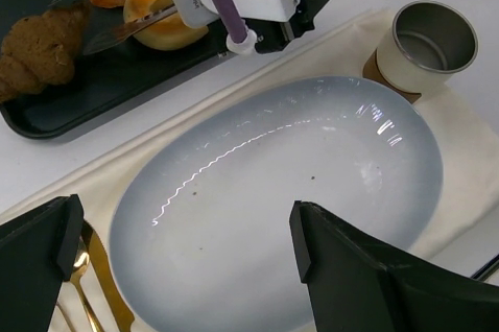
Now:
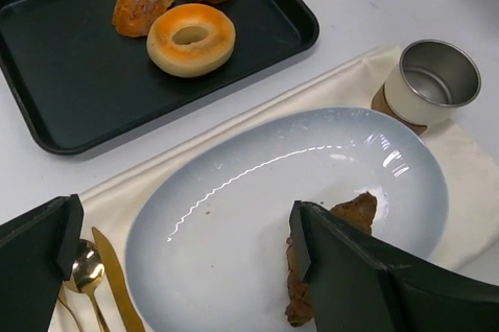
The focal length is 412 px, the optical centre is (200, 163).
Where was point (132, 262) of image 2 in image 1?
[116, 248]
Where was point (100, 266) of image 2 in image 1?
[85, 254]
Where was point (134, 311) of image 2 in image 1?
[120, 298]
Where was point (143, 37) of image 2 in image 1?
[119, 7]
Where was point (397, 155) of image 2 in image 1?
[390, 124]
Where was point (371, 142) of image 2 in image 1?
[362, 113]
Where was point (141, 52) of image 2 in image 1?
[118, 24]
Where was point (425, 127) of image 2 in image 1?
[419, 95]
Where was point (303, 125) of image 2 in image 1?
[291, 97]
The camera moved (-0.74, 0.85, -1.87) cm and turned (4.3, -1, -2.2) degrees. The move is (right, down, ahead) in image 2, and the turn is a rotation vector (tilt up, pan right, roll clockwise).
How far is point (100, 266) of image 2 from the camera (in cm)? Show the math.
Same point in image 1: (85, 254)
Lens distortion: small
Without the rotation = (85, 254) rotated by (-4.3, 1, 2.2) degrees = (87, 282)
Disparity in y = 282 - 266 = 16 px
Pixels from centre = 282 - 163 = 119 px
Depth = (focal length × move down - pixels from centre × move ahead) / disparity = (412 × 0.85 - 119 × (-1.87)) / 16 = (350.2 - (-222.53)) / 16 = 572.73 / 16 = 35.8 cm
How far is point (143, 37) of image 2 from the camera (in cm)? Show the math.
Same point in image 1: (119, 7)
Lens distortion: small
Without the rotation = (119, 7) rotated by (-4.3, 1, 2.2) degrees = (134, 39)
Disparity in x = 134 - 143 = -9 px, too small to triangulate
Depth by eye ≈ 47.4 cm
